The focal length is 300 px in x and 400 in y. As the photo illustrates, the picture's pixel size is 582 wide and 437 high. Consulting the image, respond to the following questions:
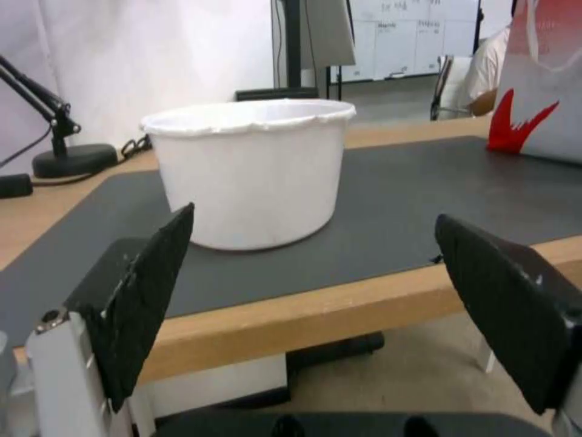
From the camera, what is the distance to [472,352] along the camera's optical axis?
4.028ft

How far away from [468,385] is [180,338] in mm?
1237

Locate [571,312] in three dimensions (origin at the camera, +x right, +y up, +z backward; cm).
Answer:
(6.6, -1.6, -6.9)

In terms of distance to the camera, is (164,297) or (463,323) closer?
(164,297)

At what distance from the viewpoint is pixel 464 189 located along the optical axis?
1.316 feet

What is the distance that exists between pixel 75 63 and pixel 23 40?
9.1 centimetres

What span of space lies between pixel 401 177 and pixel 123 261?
0.437m

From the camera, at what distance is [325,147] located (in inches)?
11.05

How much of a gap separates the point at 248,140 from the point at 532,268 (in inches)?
7.93

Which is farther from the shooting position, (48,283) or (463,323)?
(463,323)

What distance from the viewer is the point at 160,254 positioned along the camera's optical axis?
98mm

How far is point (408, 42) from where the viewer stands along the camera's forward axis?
2835mm

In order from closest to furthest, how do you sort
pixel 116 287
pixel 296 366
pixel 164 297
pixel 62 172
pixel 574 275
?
1. pixel 116 287
2. pixel 164 297
3. pixel 574 275
4. pixel 62 172
5. pixel 296 366

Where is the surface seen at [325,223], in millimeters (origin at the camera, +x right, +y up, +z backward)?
(38, -2, -326)

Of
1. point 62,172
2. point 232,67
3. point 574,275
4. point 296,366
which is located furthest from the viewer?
point 296,366

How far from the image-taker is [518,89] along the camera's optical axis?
0.486 metres

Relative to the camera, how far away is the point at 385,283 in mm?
246

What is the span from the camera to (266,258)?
0.917 feet

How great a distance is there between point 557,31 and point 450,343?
1.100 m

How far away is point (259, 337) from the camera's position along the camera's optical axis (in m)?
0.223

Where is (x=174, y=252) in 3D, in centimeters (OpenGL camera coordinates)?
(-4.3, -0.9, -10.9)

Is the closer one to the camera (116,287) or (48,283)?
(116,287)

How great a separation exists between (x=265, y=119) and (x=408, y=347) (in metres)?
1.134
